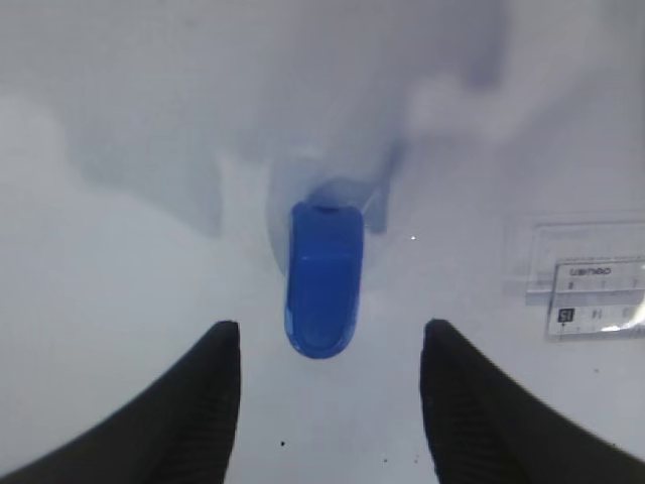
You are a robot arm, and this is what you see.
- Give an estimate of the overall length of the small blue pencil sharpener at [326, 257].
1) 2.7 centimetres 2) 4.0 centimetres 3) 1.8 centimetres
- 2
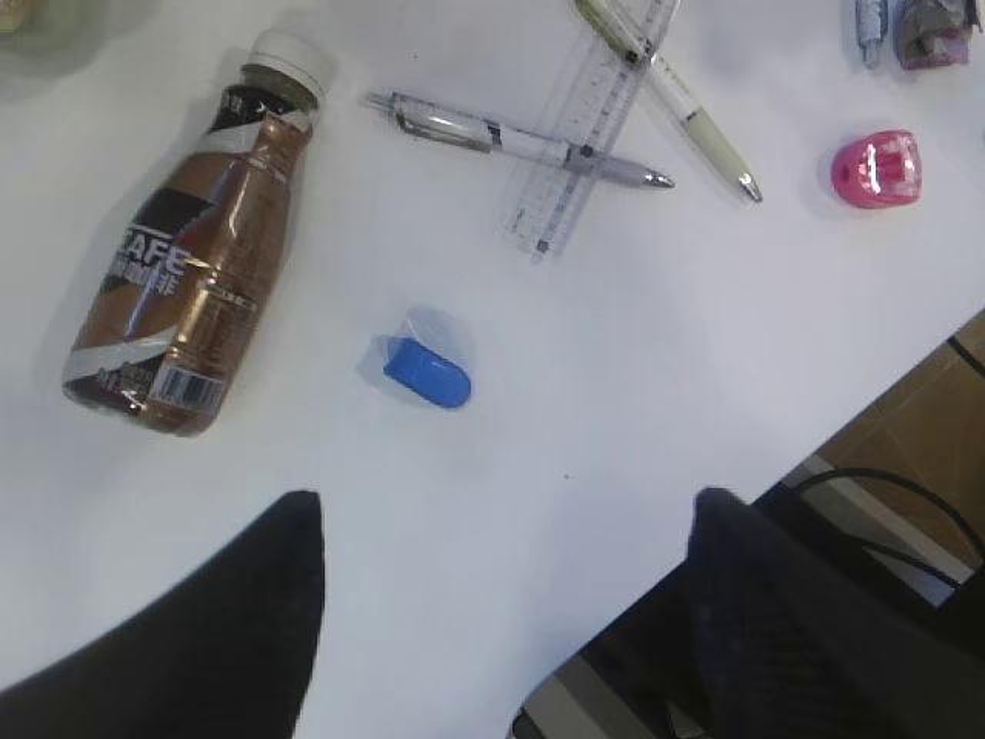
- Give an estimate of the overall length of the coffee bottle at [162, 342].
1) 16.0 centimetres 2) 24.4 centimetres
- 1
